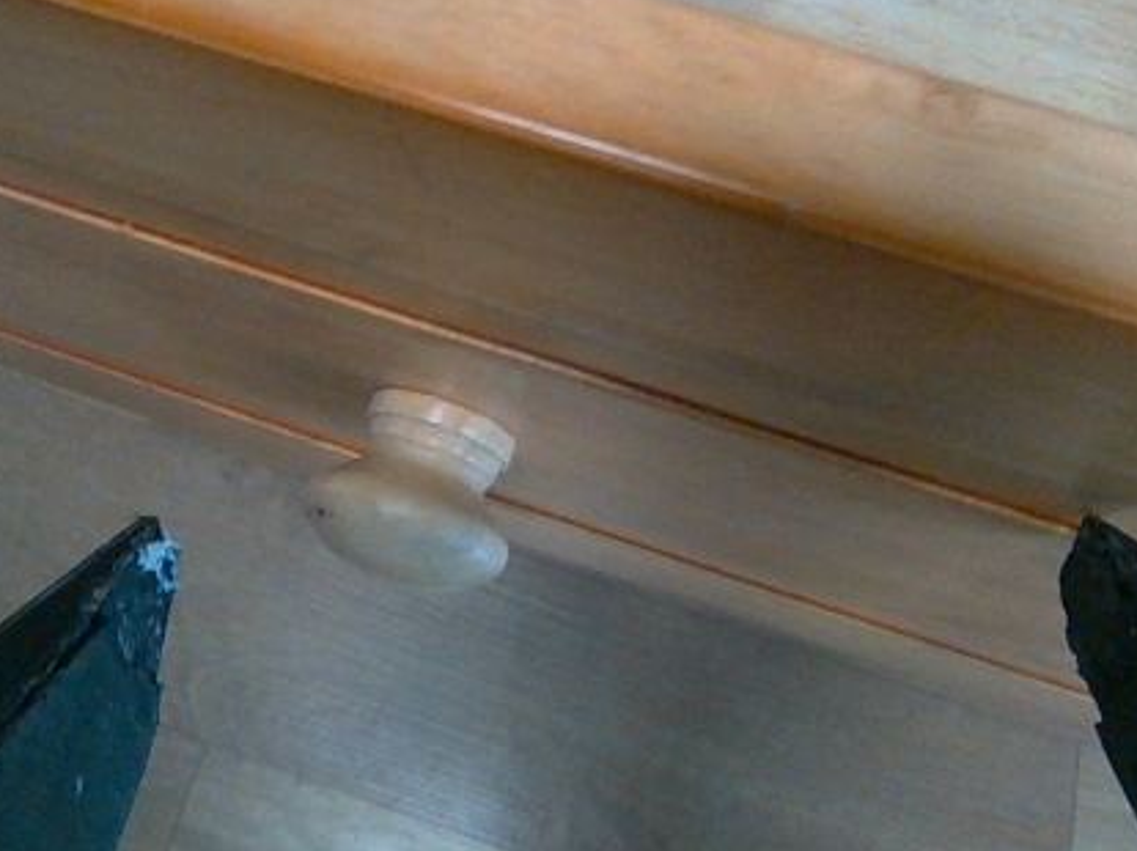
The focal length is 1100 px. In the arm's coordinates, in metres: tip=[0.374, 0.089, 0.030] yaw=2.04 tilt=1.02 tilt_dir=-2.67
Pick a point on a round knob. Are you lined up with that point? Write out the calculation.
Round knob: pixel (416, 498)
Spot straight below the gripper: (520, 808)
Gap right in the image ≈ -0.018 m
Gap up in the image ≈ 0.007 m
Image right, in the arm's axes = (cos(yaw), sin(yaw)) = (cos(2.04), sin(2.04)) = (-0.452, 0.892)
Image up, in the arm's axes = (-sin(yaw), cos(yaw)) = (-0.892, -0.452)
Move = gap right × image right + gap up × image up = -0.018 × (-0.452, 0.892) + 0.007 × (-0.892, -0.452) = (0.002, -0.019) m
New position = tip + move = (0.374, 0.089) + (0.002, -0.019) = (0.376, 0.070) m
Length of the move = √(0.002² + (-0.019)²) = 0.019 m
Lined up (within 0.02 m)? 0.019 < 0.02, so yes
